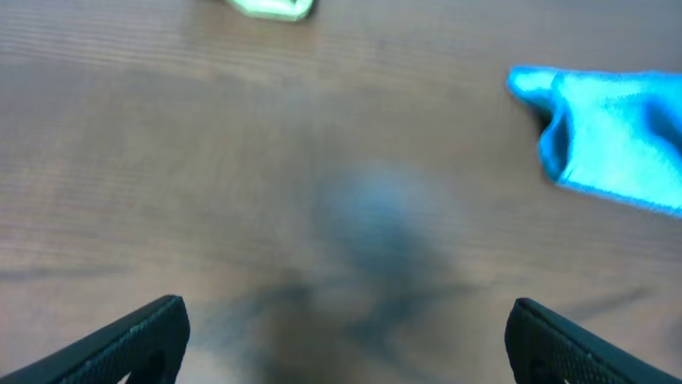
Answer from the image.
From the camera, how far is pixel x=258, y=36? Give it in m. Somewhere near 0.354 metres.
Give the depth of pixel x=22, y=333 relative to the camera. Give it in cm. The camera is 19.9 centimetres from pixel x=22, y=333.
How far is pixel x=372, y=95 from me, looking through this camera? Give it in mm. I'd say 324 millimetres.
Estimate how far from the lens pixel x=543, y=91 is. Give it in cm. It's 32.8 centimetres away.
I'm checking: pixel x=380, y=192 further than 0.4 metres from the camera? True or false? false
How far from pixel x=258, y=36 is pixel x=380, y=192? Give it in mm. The distance is about 212 millimetres.
